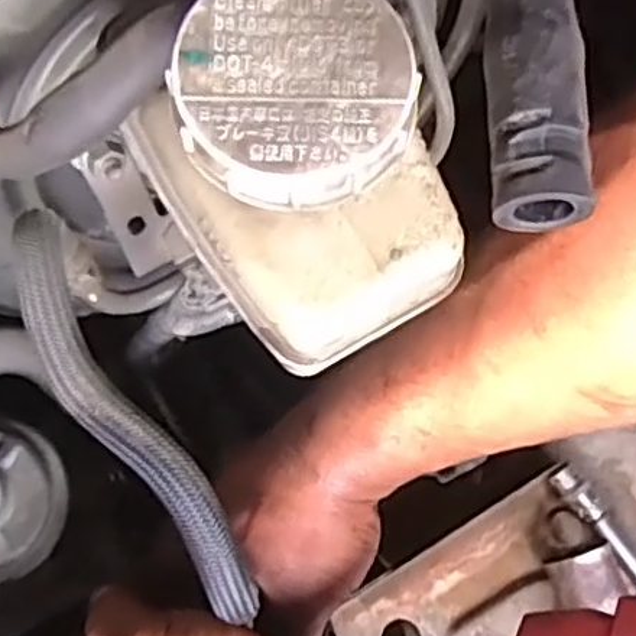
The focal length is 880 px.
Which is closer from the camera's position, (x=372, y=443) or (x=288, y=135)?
(x=288, y=135)

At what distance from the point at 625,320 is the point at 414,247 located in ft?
0.252

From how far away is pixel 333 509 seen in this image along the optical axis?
347mm

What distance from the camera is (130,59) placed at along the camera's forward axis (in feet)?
0.728

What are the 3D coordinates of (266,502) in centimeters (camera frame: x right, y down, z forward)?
(-2.1, 7.4, 35.2)

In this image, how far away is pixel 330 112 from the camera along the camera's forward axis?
0.193m

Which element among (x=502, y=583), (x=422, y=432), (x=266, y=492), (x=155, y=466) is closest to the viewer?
(x=155, y=466)

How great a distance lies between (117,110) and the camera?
0.228 m

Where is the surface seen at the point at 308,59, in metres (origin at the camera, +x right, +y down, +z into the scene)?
(-0.002, -0.057, 0.196)

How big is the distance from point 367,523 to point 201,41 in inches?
8.81

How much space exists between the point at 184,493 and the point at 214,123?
125 mm

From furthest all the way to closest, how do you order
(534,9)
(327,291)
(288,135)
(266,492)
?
(266,492), (327,291), (288,135), (534,9)

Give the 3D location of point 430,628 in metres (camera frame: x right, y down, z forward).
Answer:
(0.055, 0.153, 0.427)

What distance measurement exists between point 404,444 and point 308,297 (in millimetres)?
120

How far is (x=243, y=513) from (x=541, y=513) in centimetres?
17.5

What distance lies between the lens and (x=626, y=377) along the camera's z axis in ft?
0.883

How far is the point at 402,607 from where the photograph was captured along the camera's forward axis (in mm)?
429

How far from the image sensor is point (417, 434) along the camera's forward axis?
32.0 cm

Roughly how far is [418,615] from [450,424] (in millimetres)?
159

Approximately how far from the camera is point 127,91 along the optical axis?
22.7 cm

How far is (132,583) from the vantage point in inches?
16.85

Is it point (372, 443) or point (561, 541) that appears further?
point (561, 541)
